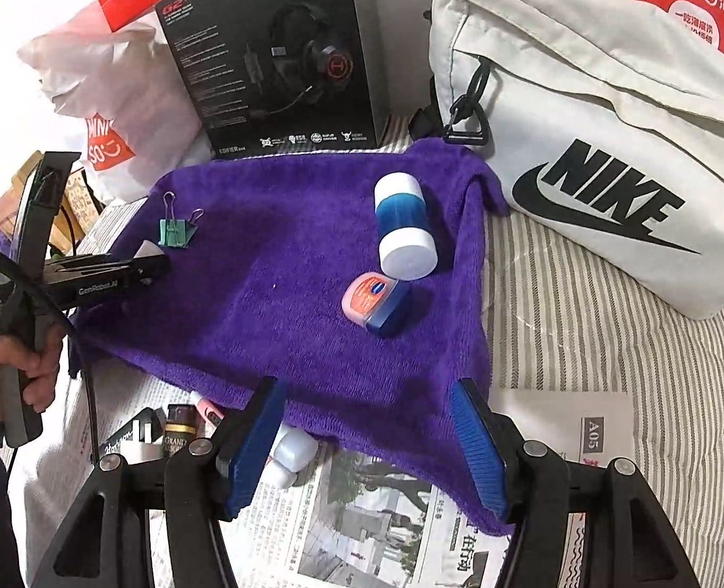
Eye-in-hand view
How far from the camera would you say the pink-lidded blue jar is?
It's 18.7 centimetres away.
What distance is the clip at pixel (x=175, y=233) from the camera at?
Somewhere near 27.6 centimetres.
Point to the blue-and-white bottle.
(x=404, y=225)
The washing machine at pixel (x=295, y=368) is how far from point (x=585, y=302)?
I can't see the washing machine here.
Find the white Nike bag. Give the pixel, then the depth in cm.
(x=600, y=124), 13.8 centimetres
